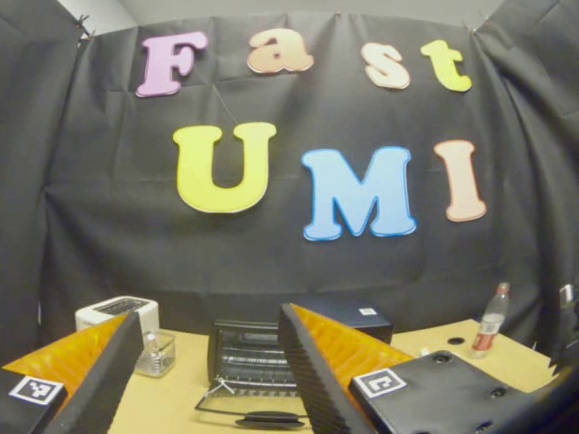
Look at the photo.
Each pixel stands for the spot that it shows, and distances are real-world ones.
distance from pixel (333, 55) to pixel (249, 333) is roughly 43 inches
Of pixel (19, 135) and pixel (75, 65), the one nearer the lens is pixel (19, 135).
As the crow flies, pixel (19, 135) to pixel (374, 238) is 50 inches.
